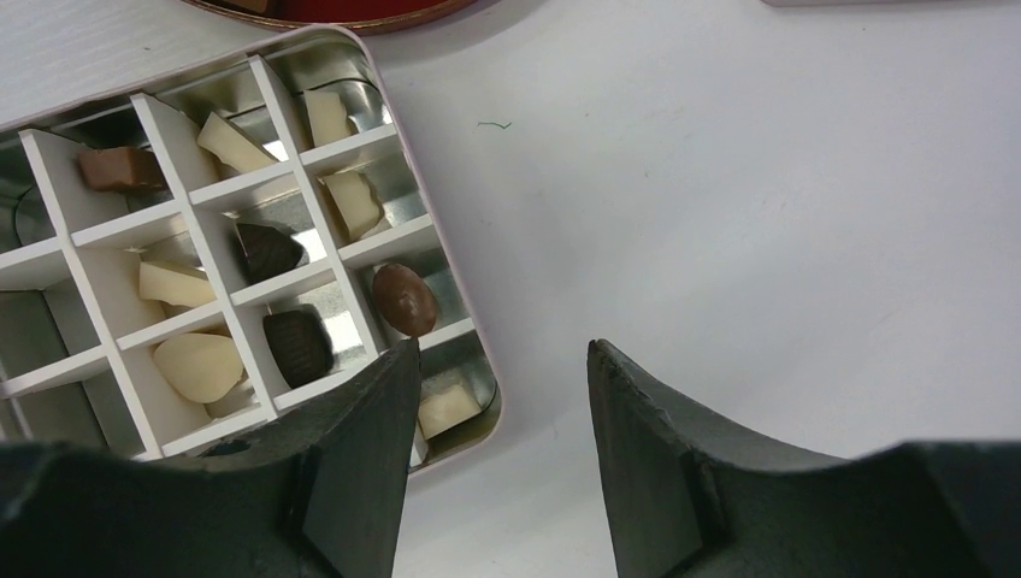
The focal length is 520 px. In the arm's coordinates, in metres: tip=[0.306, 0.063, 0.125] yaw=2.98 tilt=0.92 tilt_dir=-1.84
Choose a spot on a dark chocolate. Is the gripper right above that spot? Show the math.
Dark chocolate: pixel (275, 252)
Going straight down, the gripper lands at: (484, 337)
Offset right in the image ≈ -0.090 m
Offset up in the image ≈ 0.036 m
Image right, in the arm's axes = (cos(yaw), sin(yaw)) = (cos(2.98), sin(2.98)) = (-0.987, 0.161)
Image up, in the arm's axes = (-sin(yaw), cos(yaw)) = (-0.161, -0.987)
Move = offset right × image right + offset up × image up = -0.090 × (-0.987, 0.161) + 0.036 × (-0.161, -0.987) = (0.083, -0.050) m
Goal = tip + move = (0.306, 0.063) + (0.083, -0.050) = (0.389, 0.013) m
Length of the move = √(0.083² + (-0.050)²) = 0.097 m
Lined up (within 0.02 m)? 0.097 ≥ 0.02, so no
